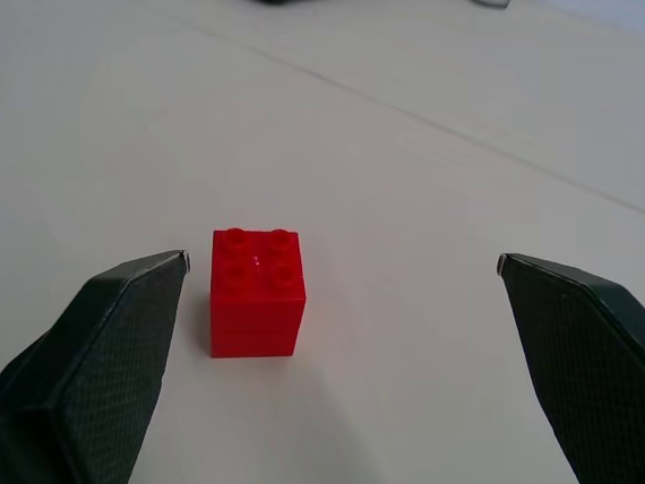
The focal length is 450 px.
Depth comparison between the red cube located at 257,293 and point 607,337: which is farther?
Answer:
Farther: the red cube located at 257,293
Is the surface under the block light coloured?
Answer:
Yes, the surface is a pale off-white.
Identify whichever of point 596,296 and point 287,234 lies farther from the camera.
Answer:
Point 287,234 is deeper.
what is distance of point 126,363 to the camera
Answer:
Point 126,363 sits about 6.8 centimetres away.
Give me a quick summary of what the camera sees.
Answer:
A red studded toy brick block sits on a plain whitish surface between two dark textured gripper fingers.
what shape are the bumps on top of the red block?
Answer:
Round
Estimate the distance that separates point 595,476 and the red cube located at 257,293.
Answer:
9.8 centimetres
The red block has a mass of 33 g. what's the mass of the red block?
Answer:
The red block's mass is 33 g.
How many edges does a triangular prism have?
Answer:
A triangular prism has nine edges.
